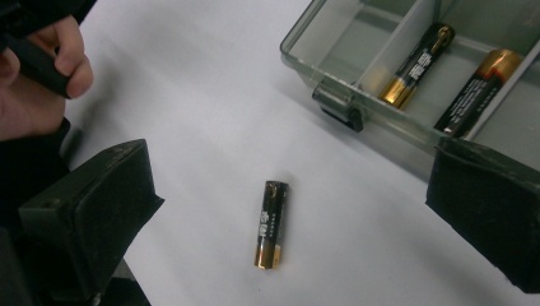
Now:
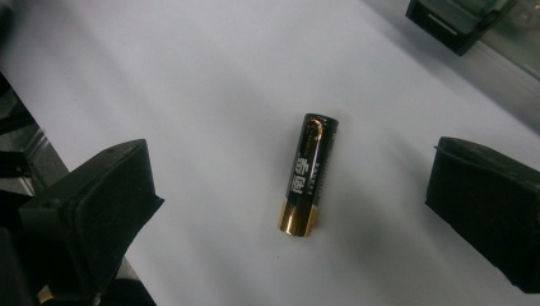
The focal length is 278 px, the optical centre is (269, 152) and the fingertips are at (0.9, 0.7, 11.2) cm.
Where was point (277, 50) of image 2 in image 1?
[248, 139]
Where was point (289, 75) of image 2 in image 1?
[256, 155]
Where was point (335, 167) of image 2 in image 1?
[290, 217]
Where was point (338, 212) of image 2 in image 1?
[296, 250]
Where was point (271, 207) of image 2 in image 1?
[248, 250]
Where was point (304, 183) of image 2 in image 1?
[267, 229]
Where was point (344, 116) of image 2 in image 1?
[294, 180]
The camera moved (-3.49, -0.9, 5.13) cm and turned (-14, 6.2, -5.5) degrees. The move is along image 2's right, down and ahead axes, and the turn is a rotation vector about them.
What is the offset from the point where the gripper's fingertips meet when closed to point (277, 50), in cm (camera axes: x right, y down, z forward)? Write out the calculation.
Same point in image 1: (248, 139)
Lens distortion: small
Without the rotation = (248, 139) rotated by (14, -6.2, 5.5) degrees = (220, 64)
Disparity in x = 220 − 277 = -57 px
Pixels from centre = 220 − 269 = -49 px
Depth = (focal length × move right − pixels from centre × move ahead) / disparity = (278 × (-3.49) − (-49) × 5.13) / (-57) = (-970.22 − (-251.37)) / (-57) = -718.85 / (-57) = 12.6 cm
Right of the camera = (x − centre x) × depth / focal length = (277 − 269) × 12.6 / 278 = 0.4 cm
Down from the camera = (y − centre y) × depth / focal length = (50 − 152) × 12.6 / 278 = -4.6 cm
From the fingertips = (right, down, depth) − fingertips = (0.4, -4.6, 12.6) − (0.9, 0.7, 11.2) = (-0.5, -5.3, 1.4) cm
Would closing now pinch that exact spot? no
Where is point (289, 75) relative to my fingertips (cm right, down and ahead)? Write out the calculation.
Same point in image 1: (256, 155)
Lens distortion: small
Without the rotation = (256, 155) rotated by (14, -6.2, 5.5) degrees = (228, 83)
Disparity in x = 228 − 289 = -61 px
Pixels from centre = 228 − 269 = -41 px
Depth = (focal length × move right − pixels from centre × move ahead) / disparity = (278 × (-3.49) − (-41) × 5.13) / (-61) = (-970.22 − (-210.33)) / (-61) = -759.89 / (-61) = 12.5 cm
Right of the camera = (x − centre x) × depth / focal length = (289 − 269) × 12.5 / 278 = 0.9 cm
Down from the camera = (y − centre y) × depth / focal length = (75 − 152) × 12.5 / 278 = -3.5 cm
From the fingertips = (right, down, depth) − fingertips = (0.9, -3.5, 12.5) − (0.9, 0.7, 11.2) = (0.0, -4.2, 1.3) cm
Would closing now pinch that exact spot? no
